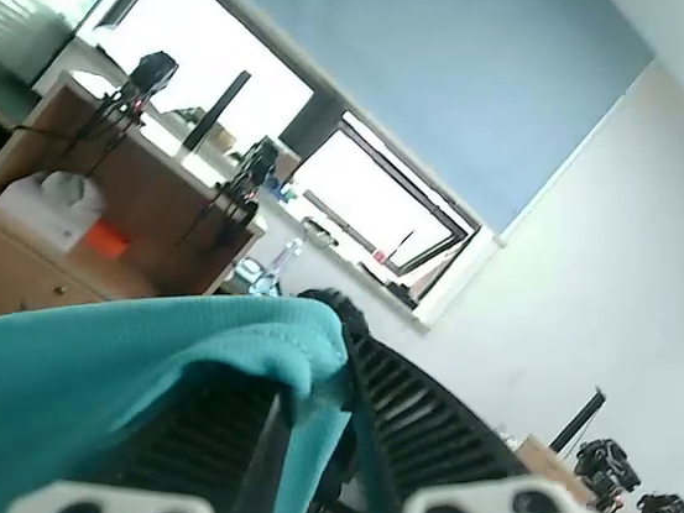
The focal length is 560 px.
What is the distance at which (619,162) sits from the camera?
2.581 m

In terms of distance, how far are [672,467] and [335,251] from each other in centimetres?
205.2

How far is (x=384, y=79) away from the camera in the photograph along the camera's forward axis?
233.6 cm

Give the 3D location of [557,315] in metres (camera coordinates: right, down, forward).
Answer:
(1.050, 0.290, 2.692)

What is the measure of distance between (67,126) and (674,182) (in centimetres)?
257.3

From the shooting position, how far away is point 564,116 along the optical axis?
2470mm

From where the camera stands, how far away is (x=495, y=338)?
106.05 inches

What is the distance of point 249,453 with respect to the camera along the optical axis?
0.090 meters

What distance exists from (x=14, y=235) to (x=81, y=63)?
111.3 centimetres

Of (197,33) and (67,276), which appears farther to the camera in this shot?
(197,33)

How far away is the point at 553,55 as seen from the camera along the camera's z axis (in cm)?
239.2

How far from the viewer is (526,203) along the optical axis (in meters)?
2.527

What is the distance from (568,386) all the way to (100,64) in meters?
2.558

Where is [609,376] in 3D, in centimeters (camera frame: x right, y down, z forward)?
(132.8, 59.6, 274.1)

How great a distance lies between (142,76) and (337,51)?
89.0 centimetres

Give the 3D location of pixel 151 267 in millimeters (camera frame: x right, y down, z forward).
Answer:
(-587, 34, 1747)

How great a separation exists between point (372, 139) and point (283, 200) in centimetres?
48.7

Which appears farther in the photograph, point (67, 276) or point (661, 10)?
point (661, 10)

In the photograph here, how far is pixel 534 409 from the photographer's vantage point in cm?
274.8

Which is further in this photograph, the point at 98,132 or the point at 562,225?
the point at 562,225

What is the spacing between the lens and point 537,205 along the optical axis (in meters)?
2.594
